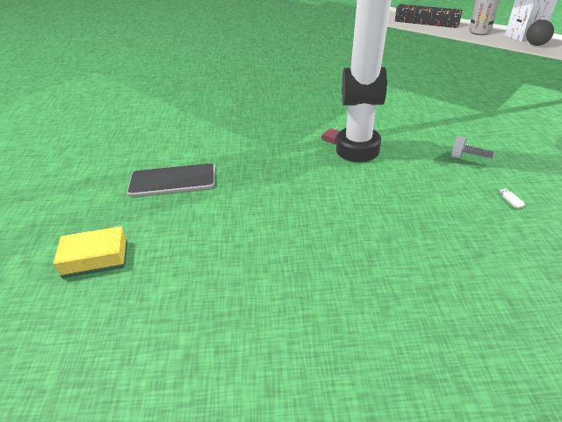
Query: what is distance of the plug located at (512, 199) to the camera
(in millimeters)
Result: 669 mm or so.
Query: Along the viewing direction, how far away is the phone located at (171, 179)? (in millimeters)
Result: Roughly 744 mm.
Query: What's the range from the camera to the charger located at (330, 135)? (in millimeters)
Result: 826 mm.
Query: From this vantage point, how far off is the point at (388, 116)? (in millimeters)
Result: Estimated at 912 mm.
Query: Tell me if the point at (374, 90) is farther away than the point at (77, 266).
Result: Yes
